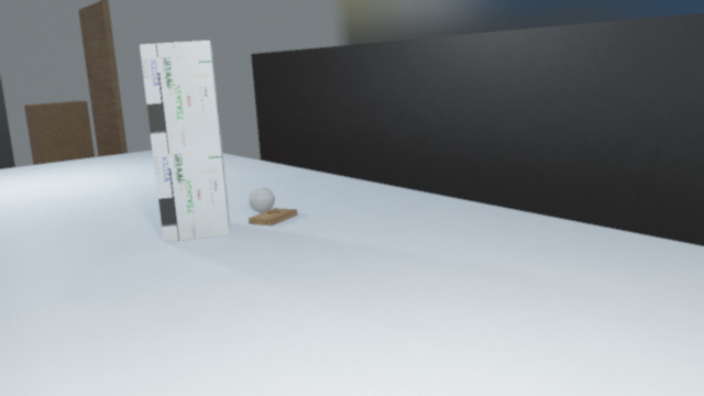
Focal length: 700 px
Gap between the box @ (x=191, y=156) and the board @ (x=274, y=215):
2.7cm
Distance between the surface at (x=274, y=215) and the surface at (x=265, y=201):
5.4cm
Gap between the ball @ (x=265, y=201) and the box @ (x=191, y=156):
5.0cm
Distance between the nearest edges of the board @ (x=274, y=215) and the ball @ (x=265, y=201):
1.0cm
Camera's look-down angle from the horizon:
11 degrees
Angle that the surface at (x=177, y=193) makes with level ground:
90 degrees
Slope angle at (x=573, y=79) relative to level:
90 degrees
